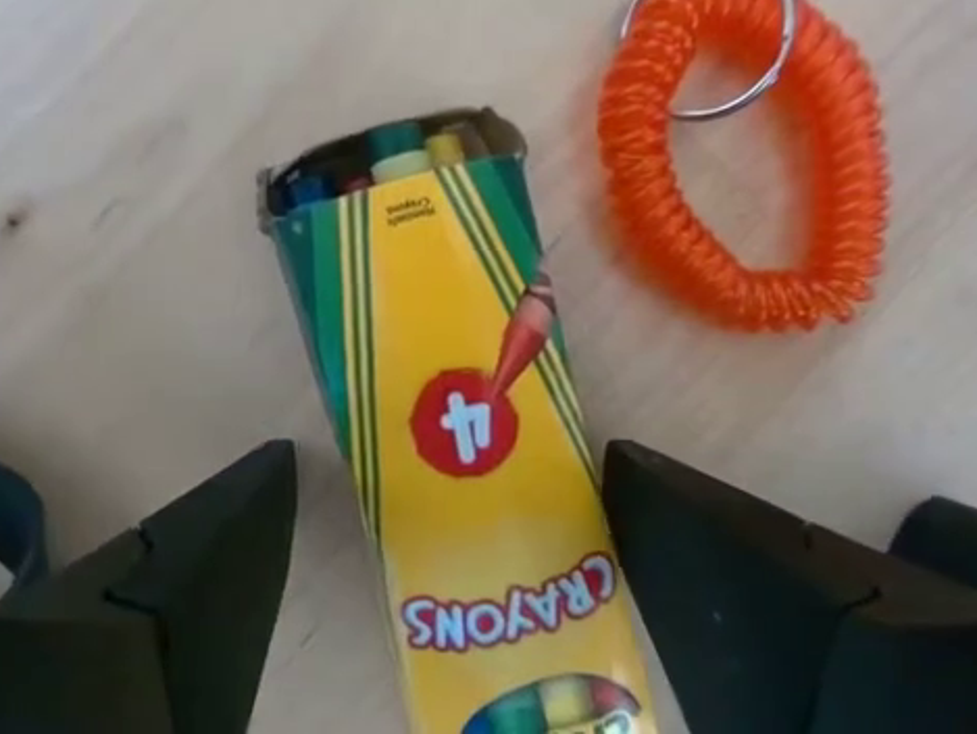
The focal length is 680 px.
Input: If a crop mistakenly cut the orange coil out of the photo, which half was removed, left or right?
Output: Right
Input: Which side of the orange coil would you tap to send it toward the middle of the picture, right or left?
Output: Right
